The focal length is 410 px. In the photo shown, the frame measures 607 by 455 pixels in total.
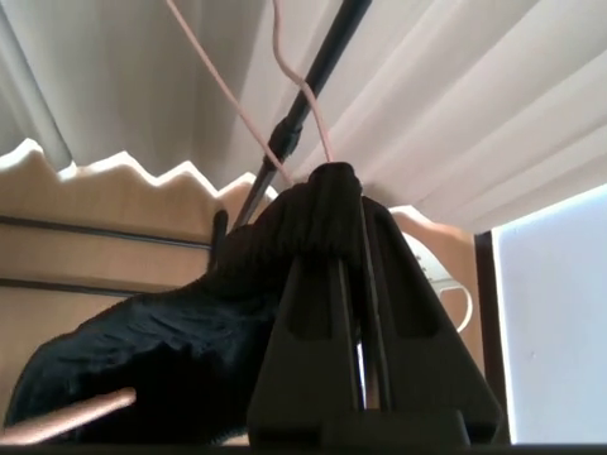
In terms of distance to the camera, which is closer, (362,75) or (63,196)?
(362,75)

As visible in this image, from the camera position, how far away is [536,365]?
1.25 meters

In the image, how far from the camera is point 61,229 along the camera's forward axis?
1.15 metres

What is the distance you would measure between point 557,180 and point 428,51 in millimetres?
656

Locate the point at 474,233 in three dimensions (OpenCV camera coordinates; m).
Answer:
(0.673, 0.022, 1.586)

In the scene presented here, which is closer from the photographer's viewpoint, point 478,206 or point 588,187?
point 588,187

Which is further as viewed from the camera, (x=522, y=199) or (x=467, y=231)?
(x=467, y=231)

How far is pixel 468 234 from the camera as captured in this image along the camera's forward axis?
1.61 metres

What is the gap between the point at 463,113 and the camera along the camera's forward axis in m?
0.88

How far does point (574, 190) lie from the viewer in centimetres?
115.9

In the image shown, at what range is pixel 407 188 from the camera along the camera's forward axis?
129.2 cm

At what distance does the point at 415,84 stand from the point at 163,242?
82.6cm

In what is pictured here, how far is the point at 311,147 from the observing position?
1076mm

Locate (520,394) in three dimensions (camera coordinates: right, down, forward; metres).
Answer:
(0.699, 0.539, 1.289)

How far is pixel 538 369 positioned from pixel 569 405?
134mm

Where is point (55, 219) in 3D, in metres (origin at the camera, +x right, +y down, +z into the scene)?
(-0.691, -0.023, 1.160)

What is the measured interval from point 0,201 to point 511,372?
162.4 centimetres

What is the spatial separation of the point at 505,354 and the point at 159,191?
1.26 meters

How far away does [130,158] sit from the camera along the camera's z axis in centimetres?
122.8

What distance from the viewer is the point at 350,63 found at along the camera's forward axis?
78.0 centimetres

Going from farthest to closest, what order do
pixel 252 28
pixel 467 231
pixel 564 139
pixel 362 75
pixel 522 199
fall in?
pixel 467 231 → pixel 522 199 → pixel 564 139 → pixel 362 75 → pixel 252 28

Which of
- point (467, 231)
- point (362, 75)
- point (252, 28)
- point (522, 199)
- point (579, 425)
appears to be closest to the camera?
point (252, 28)

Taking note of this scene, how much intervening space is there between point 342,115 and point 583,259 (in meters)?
0.83
